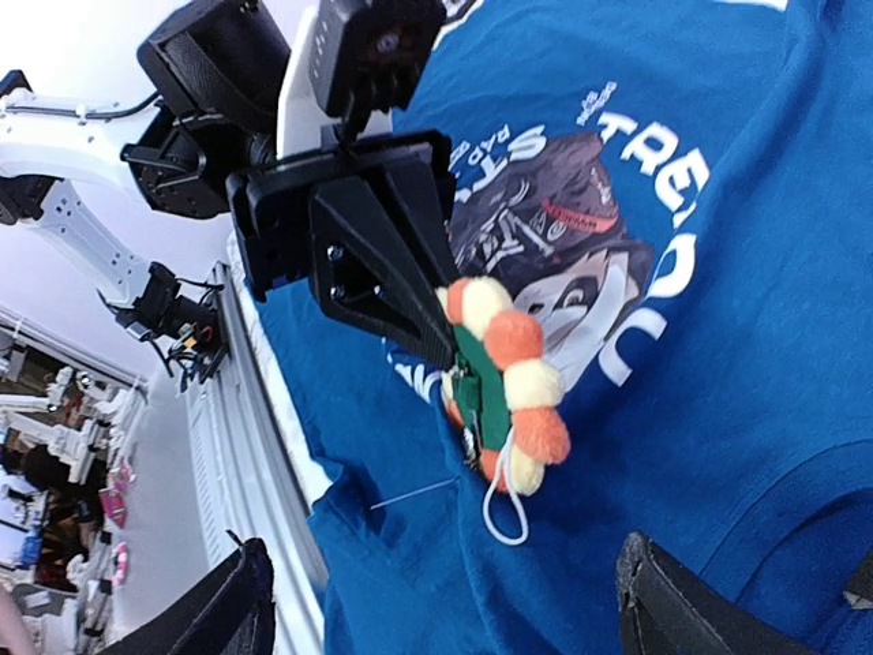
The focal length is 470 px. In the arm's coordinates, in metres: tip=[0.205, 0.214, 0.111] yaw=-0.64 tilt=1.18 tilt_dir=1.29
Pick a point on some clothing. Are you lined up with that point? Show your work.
Clothing: pixel (662, 157)
Where the gripper would land, going straight down: (589, 571)
Gap right in the picture ≈ 0.078 m
Gap up in the picture ≈ 0.173 m
Picture right, in the arm's axes = (cos(yaw), sin(yaw)) = (cos(-0.64), sin(-0.64)) = (0.802, -0.597)
Picture up, in the arm's axes = (-sin(yaw), cos(yaw)) = (0.597, 0.802)
Move = gap right × picture right + gap up × picture up = 0.078 × (0.802, -0.597) + 0.173 × (0.597, 0.802) = (0.166, 0.092) m
Goal = tip + move = (0.205, 0.214) + (0.166, 0.092) = (0.371, 0.306) m
Length of the move = √(0.166² + 0.092²) = 0.190 m
Lined up (within 0.02 m)? 0.190 ≥ 0.02, so no
